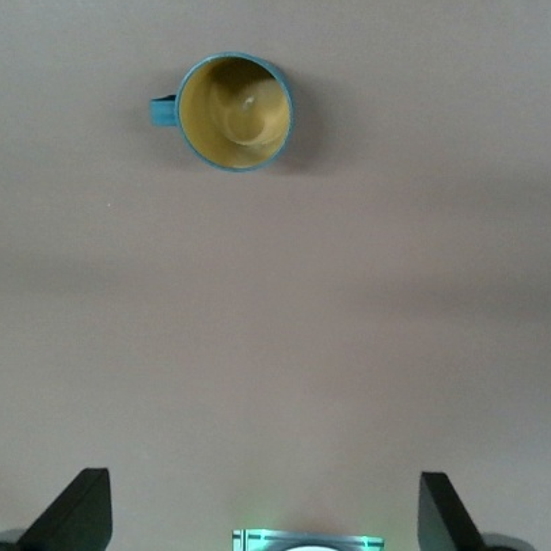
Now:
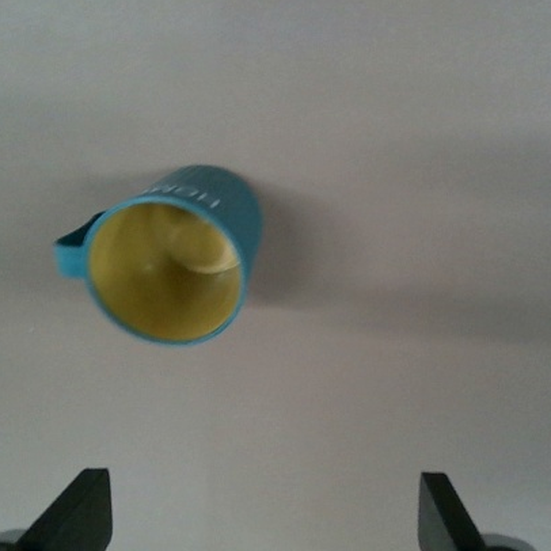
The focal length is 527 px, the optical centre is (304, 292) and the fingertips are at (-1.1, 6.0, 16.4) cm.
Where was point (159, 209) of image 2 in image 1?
[216, 85]
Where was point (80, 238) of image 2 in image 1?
[167, 98]
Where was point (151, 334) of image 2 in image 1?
[220, 164]
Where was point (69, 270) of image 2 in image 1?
[163, 119]
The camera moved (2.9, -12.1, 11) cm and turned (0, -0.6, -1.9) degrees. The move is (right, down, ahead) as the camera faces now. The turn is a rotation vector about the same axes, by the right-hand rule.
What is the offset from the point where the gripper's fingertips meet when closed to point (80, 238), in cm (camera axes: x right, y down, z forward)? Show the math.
In image 1: (167, 98)
Lens distortion: small
Corrected for the turn = (167, 98) rotated by (0, 0.6, 1.9) degrees = (179, 94)
Disparity in y = 94 - 238 = -144 px
Pixels from centre = 94 - 292 = -198 px
Depth = (focal length · move down - pixels from centre · move ahead) / disparity = (527 · (-12.1) - (-198) · 11) / (-144) = (-6376.7 - (-2178)) / (-144) = -4198.7 / (-144) = 29.2 cm
Right of the camera = (x - centre x) · depth / focal length = (80 - 304) · 29.2 / 527 = -12.4 cm
Down from the camera = (y - centre y) · depth / focal length = (238 - 292) · 29.2 / 527 = -3.0 cm
Offset = (right, down, depth) - fingertips = (-12.4, -3.0, 29.2) - (-1.1, 6.0, 16.4) = (-11.3, -9.0, 12.8) cm
Is that point where the fingertips would close? no
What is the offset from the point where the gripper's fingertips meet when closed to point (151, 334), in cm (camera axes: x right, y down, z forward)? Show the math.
In image 1: (220, 164)
Lens distortion: small
Corrected for the turn = (220, 164) rotated by (0, 0.6, 1.9) degrees = (230, 162)
Disparity in y = 162 - 334 = -172 px
Pixels from centre = 162 - 292 = -130 px
Depth = (focal length · move down - pixels from centre · move ahead) / disparity = (527 · (-12.1) - (-130) · 11) / (-172) = (-6376.7 - (-1430)) / (-172) = -4946.7 / (-172) = 28.8 cm
Right of the camera = (x - centre x) · depth / focal length = (151 - 304) · 28.8 / 527 = -8.4 cm
Down from the camera = (y - centre y) · depth / focal length = (334 - 292) · 28.8 / 527 = 2.3 cm
Offset = (right, down, depth) - fingertips = (-8.4, 2.3, 28.8) - (-1.1, 6.0, 16.4) = (-7.3, -3.7, 12.4) cm
Is that point where the fingertips would close? no
